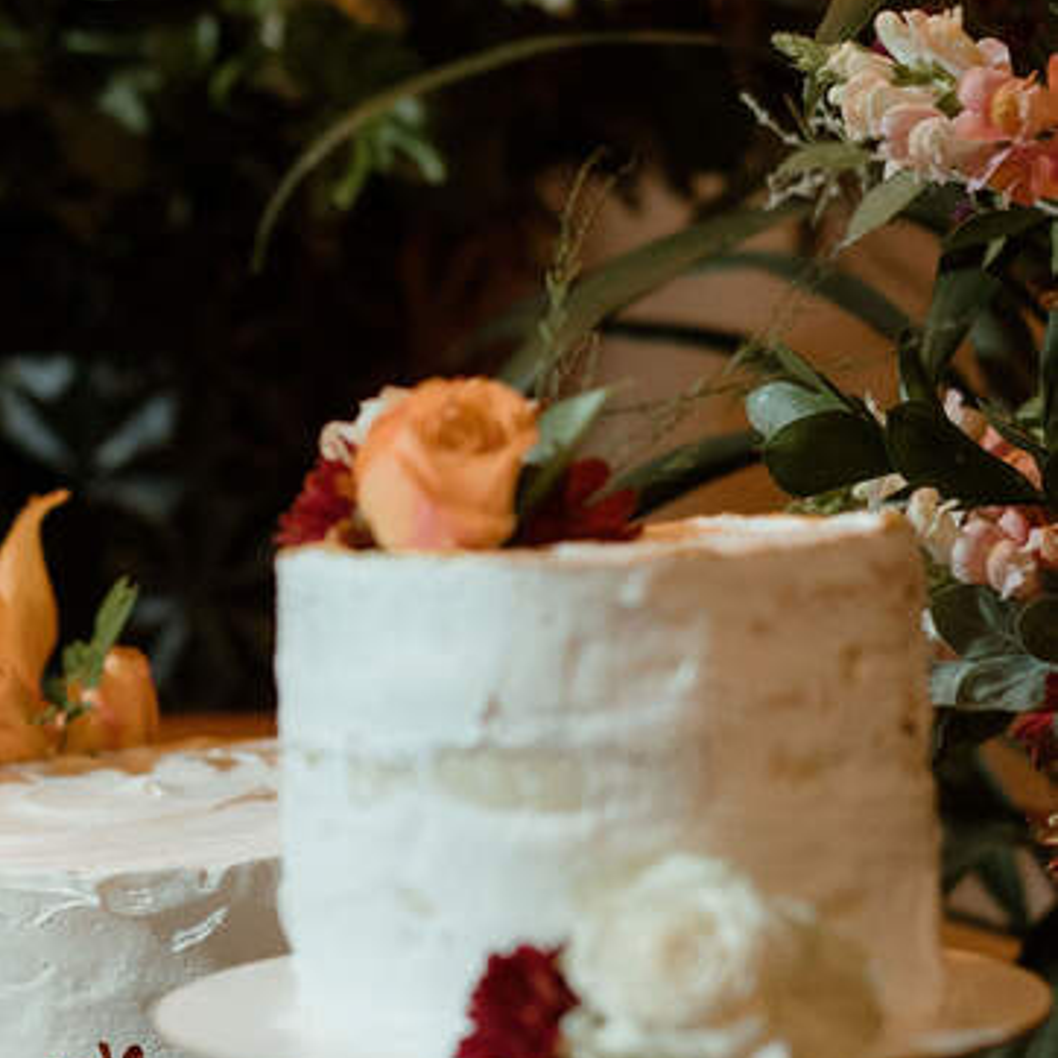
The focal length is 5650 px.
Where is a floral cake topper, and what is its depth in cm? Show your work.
Location: (676, 995)
Endpoints: (469, 1006), (866, 980)
Apparent size = √((866 - 469)² + (1006 - 980)²) = 398 px
True size ≈ 9.2 cm
Distance from the camera = focal length · true size / apparent size = 5650 · 9.2 / 398 = 130.6 cm
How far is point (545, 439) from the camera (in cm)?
138.1
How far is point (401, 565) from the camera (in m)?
1.350
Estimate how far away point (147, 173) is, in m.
2.019
